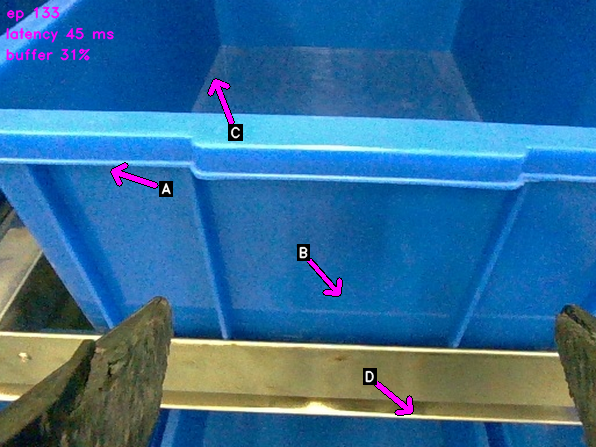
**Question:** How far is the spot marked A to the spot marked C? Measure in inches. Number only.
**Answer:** 15.0

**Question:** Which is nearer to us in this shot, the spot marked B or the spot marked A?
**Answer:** spot marked A

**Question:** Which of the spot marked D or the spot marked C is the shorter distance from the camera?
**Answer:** spot marked D

